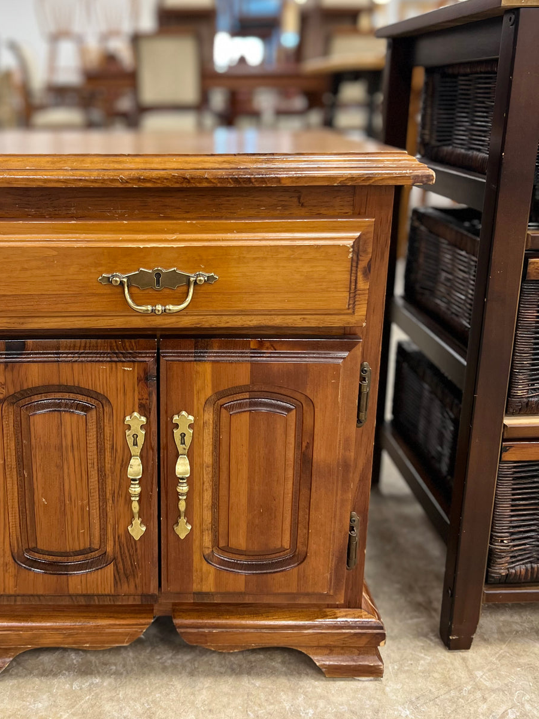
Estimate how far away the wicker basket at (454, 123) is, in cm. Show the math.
Edge pixels: (466, 62), (456, 167)
Real size ≈ 15.5 cm
Size in pixels = sqrt((466 - 456)^2 + (167 - 62)^2) = 105 px
Focal length ≈ 680 px
Depth = focal length * real size / size in pixels = 680 * 15.5 / 105 = 100.4 cm
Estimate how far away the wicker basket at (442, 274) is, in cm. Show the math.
Edge pixels: (473, 209), (461, 340)
Real size ≈ 20.9 cm
Size in pixels = sqrt((473 - 461)^2 + (340 - 209)^2) = 132 px
Depth = focal length * real size / size in pixels = 680 * 20.9 / 132 = 107.7 cm
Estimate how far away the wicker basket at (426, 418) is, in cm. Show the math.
Edge pixels: (399, 342), (448, 496)
Real size ≈ 27.3 cm
Size in pixels = sqrt((448 - 399)^2 + (496 - 342)^2) = 162 px
Depth = focal length * real size / size in pixels = 680 * 27.3 / 162 = 114.6 cm
